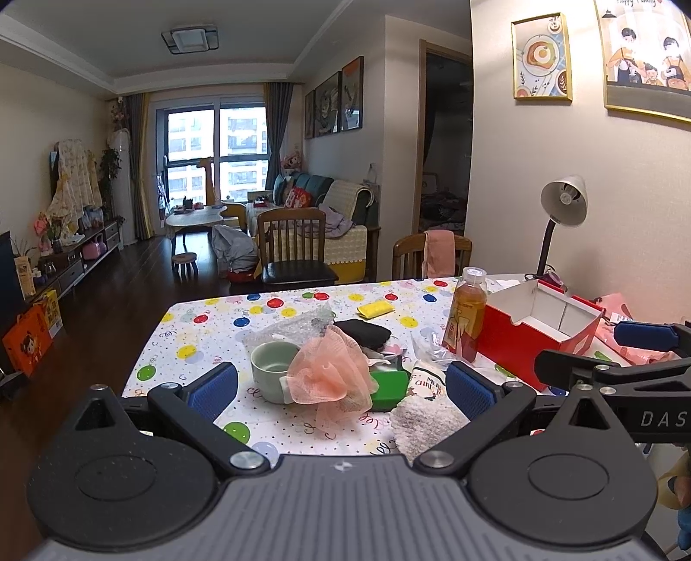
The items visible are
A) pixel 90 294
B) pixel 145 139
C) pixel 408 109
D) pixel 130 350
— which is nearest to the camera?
pixel 130 350

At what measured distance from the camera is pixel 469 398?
0.361 feet

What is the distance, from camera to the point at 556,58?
74.6 centimetres

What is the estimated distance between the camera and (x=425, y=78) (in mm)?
2042

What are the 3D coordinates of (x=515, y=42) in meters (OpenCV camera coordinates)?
(0.695, -0.988, 0.886)

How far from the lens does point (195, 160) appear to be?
4.28 metres

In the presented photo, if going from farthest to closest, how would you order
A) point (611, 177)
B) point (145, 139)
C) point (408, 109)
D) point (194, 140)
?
1. point (194, 140)
2. point (145, 139)
3. point (408, 109)
4. point (611, 177)

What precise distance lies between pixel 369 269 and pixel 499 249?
1.25m

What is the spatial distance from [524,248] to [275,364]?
43.16 inches

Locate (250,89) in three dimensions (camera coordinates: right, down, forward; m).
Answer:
(-1.380, -2.941, 4.031)

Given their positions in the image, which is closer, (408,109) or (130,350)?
(130,350)

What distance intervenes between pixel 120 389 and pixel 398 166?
7.694 feet

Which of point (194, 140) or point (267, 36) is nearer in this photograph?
point (267, 36)

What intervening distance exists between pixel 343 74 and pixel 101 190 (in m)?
3.33

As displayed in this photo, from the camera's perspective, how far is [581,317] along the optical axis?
0.61 metres

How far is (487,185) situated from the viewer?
130.3 centimetres

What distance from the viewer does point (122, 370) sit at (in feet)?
5.02

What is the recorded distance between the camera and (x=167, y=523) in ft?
0.12

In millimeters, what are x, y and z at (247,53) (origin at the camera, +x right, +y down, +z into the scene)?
(-1161, -2837, 3067)

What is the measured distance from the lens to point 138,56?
95.88 inches

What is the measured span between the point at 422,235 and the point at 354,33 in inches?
83.35

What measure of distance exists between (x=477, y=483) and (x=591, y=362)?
0.382 feet

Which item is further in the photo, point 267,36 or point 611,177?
point 267,36
